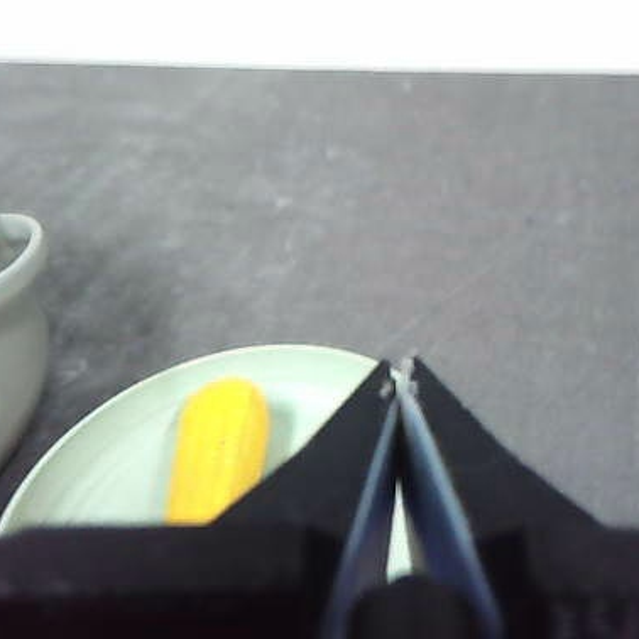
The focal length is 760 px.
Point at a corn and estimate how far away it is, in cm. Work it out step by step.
Position in the image: (218, 448)
Edges: (174, 446), (266, 457)
Size in the image = sqrt((266 - 174)^2 + (457 - 446)^2) = 93 px
Real size ≈ 4.1 cm
Depth = focal length * real size / size in the image = 760 * 4.1 / 93 = 33.5 cm
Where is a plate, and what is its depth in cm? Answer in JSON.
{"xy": [102, 462], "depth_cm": 36.6}
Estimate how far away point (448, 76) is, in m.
0.79
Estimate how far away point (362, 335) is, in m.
0.45
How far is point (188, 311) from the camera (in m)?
0.48
